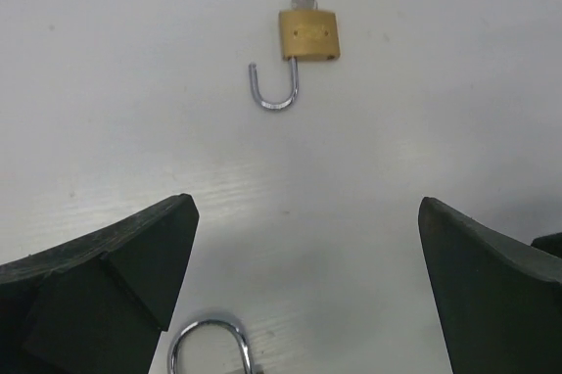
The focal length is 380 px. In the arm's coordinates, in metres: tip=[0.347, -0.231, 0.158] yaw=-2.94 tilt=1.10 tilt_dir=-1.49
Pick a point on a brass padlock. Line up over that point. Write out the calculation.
Brass padlock: at (309, 36)
Spot straight below the gripper: (266, 217)
Error right in the picture ≈ 0.028 m
Error up in the picture ≈ 0.146 m
Picture right, in the arm's axes = (cos(yaw), sin(yaw)) = (cos(-2.94), sin(-2.94)) = (-0.980, -0.200)
Picture up, in the arm's axes = (-sin(yaw), cos(yaw)) = (0.200, -0.980)
Move = error right · picture right + error up · picture up = 0.028 · (-0.980, -0.200) + 0.146 · (0.200, -0.980) = (0.002, -0.149) m
Target = tip + move = (0.347, -0.231) + (0.002, -0.149) = (0.349, -0.380) m
Distance to move = √(0.002² + (-0.149)²) = 0.149 m
Lined up already (within 0.02 m)? 0.149 ≥ 0.02, so no
